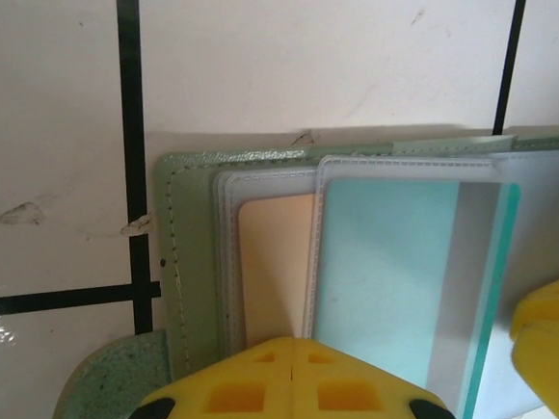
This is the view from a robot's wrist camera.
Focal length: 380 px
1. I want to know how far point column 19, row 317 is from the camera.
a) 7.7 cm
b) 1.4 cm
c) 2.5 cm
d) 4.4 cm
a
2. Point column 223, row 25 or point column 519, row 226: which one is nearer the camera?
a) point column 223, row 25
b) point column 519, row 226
a
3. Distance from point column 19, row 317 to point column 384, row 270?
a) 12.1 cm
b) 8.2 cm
b
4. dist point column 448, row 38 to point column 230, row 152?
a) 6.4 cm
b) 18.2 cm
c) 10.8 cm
a
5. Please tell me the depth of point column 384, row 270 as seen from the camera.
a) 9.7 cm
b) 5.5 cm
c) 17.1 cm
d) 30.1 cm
a
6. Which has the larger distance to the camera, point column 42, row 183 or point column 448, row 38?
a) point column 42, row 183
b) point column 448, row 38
b
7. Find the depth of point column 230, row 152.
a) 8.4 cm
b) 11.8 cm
a
